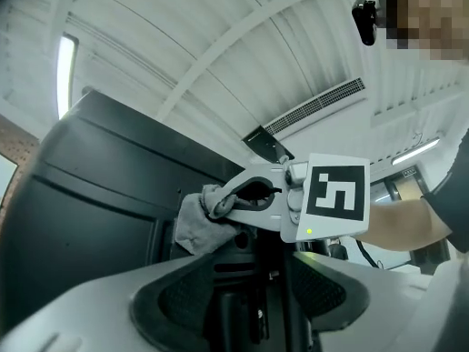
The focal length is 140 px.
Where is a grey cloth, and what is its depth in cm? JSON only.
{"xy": [197, 234], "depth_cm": 17.6}
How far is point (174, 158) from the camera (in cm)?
29.1
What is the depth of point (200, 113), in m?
1.454
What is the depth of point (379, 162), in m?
2.581
